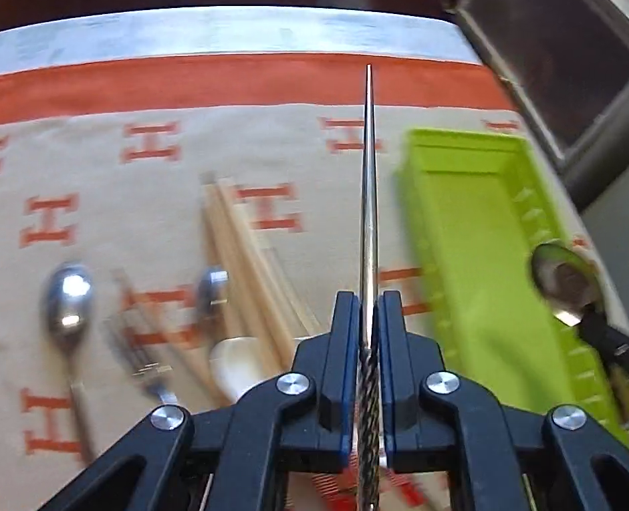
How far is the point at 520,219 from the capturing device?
32.3 centimetres

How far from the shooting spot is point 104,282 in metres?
0.256

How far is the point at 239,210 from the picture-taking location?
0.295 metres

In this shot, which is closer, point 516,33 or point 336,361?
point 336,361

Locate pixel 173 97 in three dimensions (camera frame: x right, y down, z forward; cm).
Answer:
(-13.0, -13.6, 33.5)

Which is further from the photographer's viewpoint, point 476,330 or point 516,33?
point 516,33

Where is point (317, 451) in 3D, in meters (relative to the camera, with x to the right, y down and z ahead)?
(0.000, 0.039, 0.074)

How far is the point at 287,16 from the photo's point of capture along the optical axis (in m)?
0.421

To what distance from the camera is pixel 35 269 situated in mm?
248

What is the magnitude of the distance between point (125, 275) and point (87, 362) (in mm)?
65

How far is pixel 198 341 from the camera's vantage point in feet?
0.822

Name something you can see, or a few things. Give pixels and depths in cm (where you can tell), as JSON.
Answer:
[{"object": "white ceramic spoon", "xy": [237, 362], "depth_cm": 23.4}, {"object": "large spoon", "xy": [68, 306], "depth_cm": 24.0}, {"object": "blanket", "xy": [12, 164]}, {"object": "small spoon", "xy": [212, 288], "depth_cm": 25.9}, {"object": "fork", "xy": [140, 359], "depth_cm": 23.8}, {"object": "long metal chopstick", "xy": [367, 238]}]

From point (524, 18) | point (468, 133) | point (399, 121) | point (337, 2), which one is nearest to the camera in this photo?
point (468, 133)

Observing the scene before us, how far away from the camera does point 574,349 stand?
261mm

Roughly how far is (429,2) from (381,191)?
92.0 centimetres

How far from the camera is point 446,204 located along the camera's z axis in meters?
0.324

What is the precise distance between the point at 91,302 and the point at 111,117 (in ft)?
0.543

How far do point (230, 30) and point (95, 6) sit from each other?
26.04 inches
